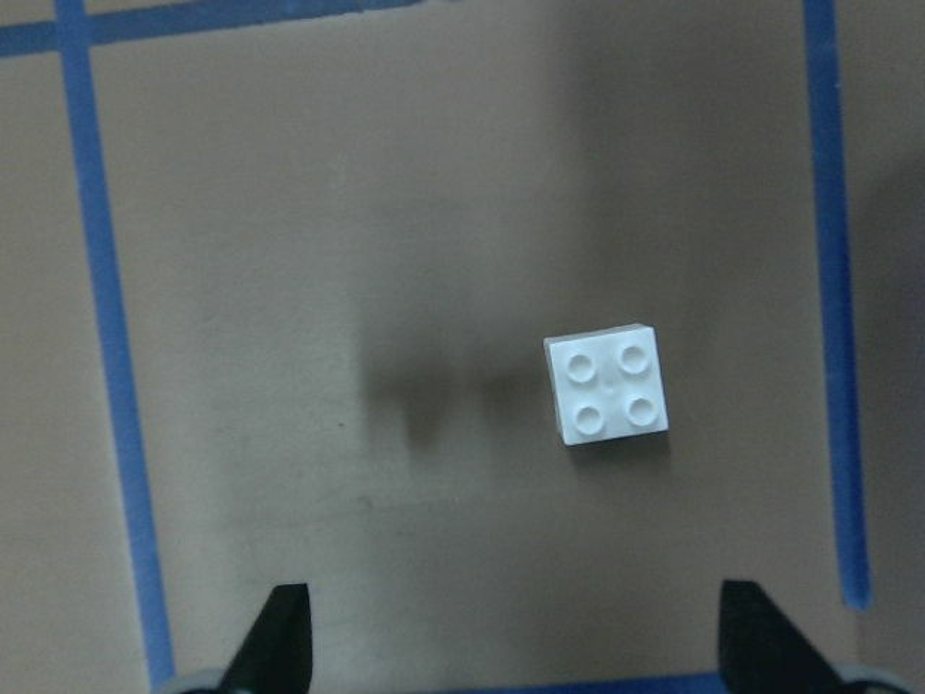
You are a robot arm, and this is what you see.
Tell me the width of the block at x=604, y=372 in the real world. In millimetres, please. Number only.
31
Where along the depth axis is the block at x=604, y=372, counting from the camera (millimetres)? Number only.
198
